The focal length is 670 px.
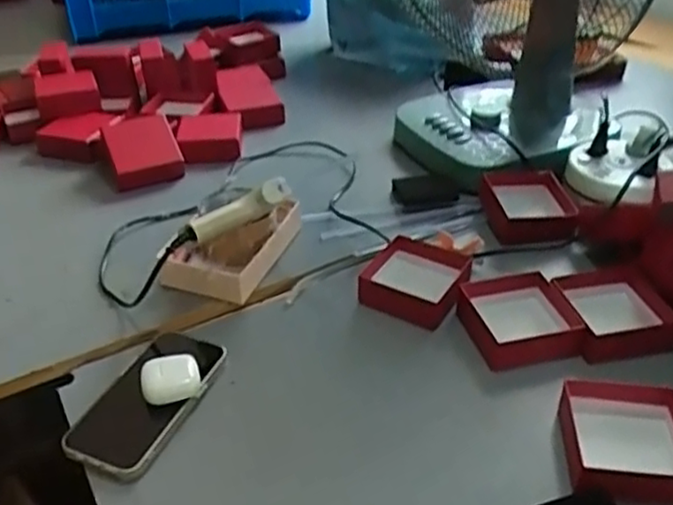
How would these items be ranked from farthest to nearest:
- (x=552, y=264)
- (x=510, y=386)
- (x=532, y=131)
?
(x=532, y=131), (x=552, y=264), (x=510, y=386)

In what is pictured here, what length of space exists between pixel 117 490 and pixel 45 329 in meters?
0.22

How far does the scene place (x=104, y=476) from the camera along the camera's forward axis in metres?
0.52

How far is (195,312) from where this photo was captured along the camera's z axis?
2.271ft

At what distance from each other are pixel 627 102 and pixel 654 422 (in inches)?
31.37

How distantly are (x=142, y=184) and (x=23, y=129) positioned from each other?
24.4 centimetres

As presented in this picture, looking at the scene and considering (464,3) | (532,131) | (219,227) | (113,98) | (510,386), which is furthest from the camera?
(113,98)

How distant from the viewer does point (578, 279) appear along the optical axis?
683 millimetres

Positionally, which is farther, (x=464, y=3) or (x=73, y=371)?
(x=464, y=3)

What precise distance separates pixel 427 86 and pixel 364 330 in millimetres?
777

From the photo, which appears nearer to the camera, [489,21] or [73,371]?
[73,371]

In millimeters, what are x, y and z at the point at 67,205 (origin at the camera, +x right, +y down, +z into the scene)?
(-377, -66, 941)

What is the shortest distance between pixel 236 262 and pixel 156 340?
128mm

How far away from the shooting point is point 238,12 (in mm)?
1573

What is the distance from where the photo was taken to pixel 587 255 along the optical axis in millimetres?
789

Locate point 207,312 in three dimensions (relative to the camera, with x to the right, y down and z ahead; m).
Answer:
(-0.134, 0.063, 0.697)

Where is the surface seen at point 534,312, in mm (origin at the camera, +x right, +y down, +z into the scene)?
(199, 60, 674)

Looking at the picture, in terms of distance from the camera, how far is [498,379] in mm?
611

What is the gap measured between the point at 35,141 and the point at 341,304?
59.4 centimetres

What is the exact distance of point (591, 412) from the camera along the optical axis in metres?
0.56

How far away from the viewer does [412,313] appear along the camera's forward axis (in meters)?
0.67

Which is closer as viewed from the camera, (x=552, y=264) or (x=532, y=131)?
(x=552, y=264)

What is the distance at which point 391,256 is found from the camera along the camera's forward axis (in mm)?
735
